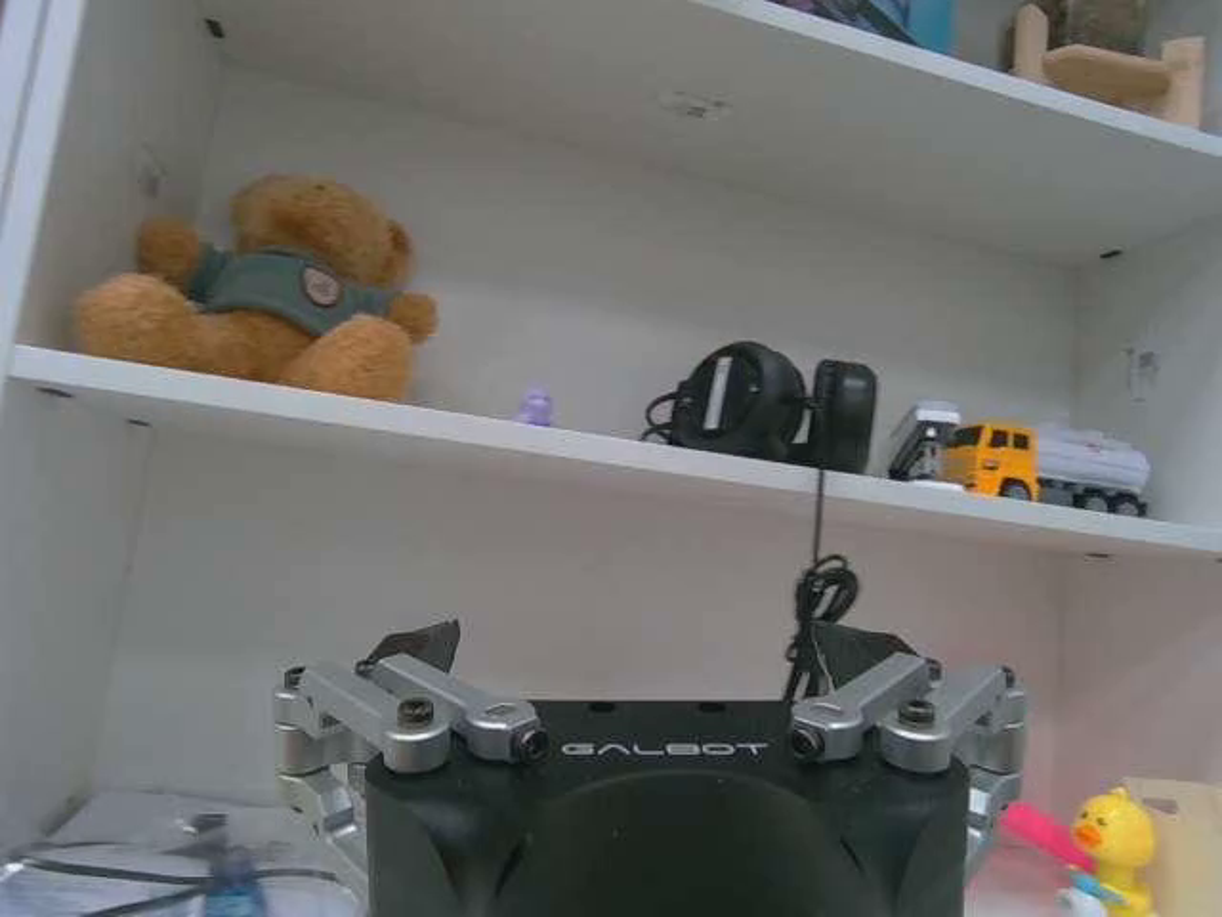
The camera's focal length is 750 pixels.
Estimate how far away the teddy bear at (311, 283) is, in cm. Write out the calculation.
Physical span: about 22.1 cm
Opposite edges: (138, 256), (434, 302)
Span in pixels = sqrt((434 - 138)^2 + (302 - 256)^2) = 300 px
Depth = focal length * physical span / span in pixels = 750 * 22.1 / 300 = 55.2 cm
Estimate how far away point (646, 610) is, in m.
0.738
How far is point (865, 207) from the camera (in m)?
0.803
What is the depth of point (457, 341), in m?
0.716
